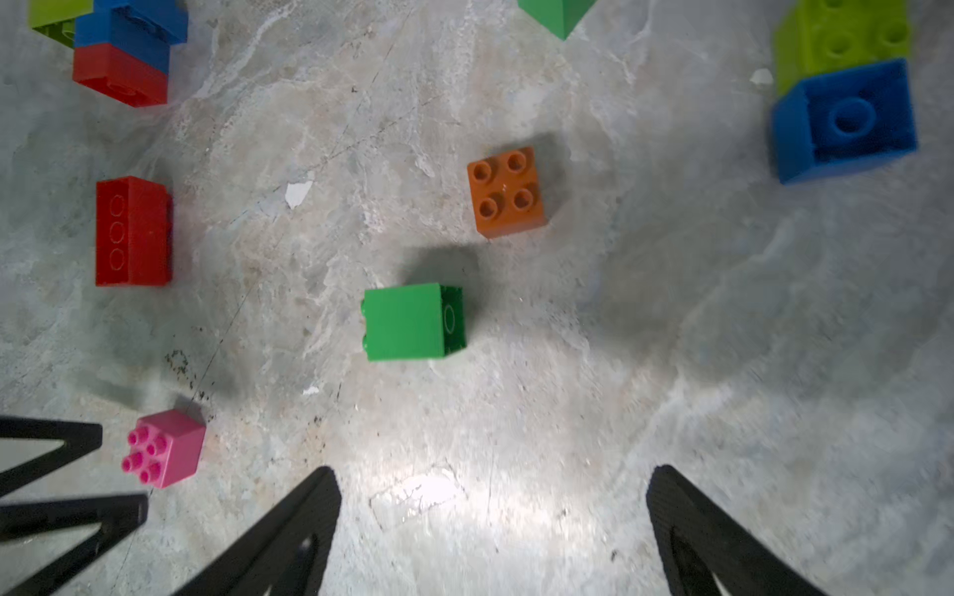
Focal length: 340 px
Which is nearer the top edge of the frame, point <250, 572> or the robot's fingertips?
The robot's fingertips
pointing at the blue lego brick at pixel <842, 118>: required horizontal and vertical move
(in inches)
Right: 5 in / up: 3 in
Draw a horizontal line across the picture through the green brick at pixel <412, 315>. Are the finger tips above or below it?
Below
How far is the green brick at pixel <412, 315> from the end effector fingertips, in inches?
3 in
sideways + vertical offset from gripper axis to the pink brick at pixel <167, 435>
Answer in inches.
Left: 8 in / down: 3 in
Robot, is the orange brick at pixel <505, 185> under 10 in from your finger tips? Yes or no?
Yes
